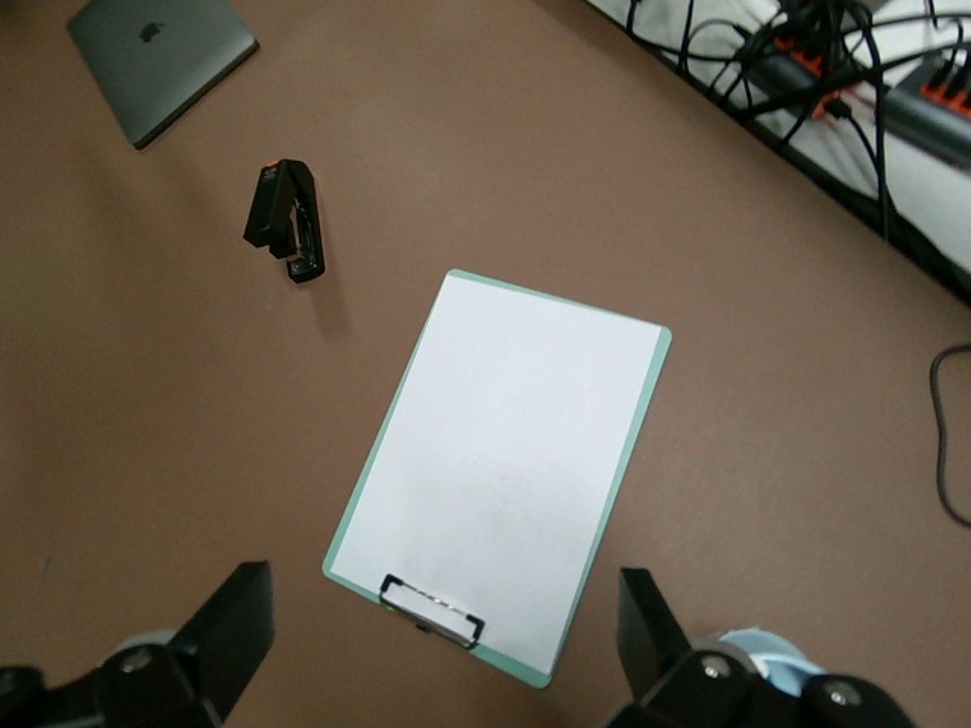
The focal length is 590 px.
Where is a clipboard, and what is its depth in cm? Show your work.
Pixel: (509, 463)
Edges: (434, 630), (553, 296)
Apparent span = √((553 − 434)² + (630 − 296)²) = 355 px
Real span ≈ 30.5 cm
Depth = focal length × real span / apparent span = 590 × 30.5 / 355 = 50.7 cm
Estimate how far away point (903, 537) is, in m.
0.41
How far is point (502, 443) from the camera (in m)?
0.51
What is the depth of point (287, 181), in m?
0.60
